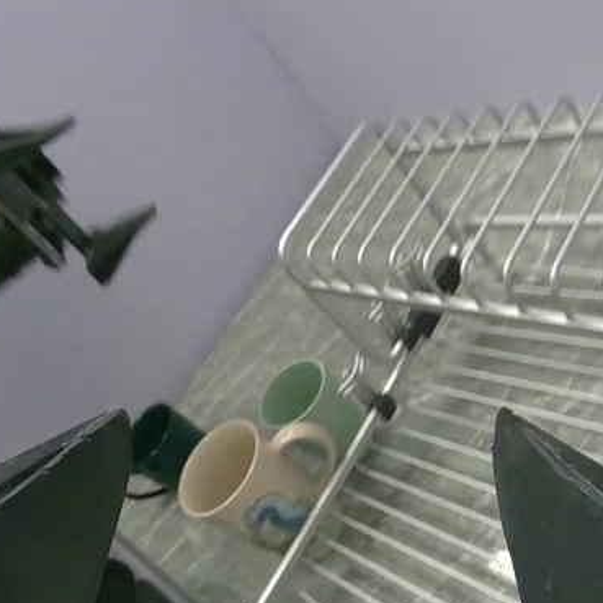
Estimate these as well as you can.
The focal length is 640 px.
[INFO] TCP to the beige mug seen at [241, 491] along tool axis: 0.163m
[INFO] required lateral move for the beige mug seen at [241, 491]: Left
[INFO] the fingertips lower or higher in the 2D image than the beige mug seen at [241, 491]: Higher
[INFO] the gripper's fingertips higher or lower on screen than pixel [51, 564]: Higher
